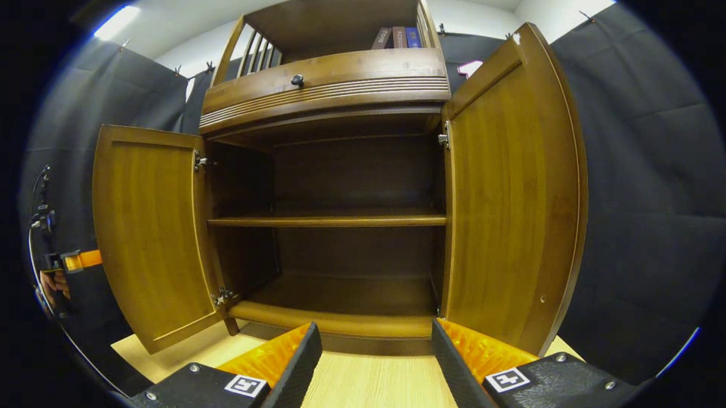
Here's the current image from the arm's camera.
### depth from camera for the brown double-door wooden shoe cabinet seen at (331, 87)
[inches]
16.0

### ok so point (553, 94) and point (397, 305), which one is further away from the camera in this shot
point (397, 305)

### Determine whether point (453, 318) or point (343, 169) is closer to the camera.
point (453, 318)

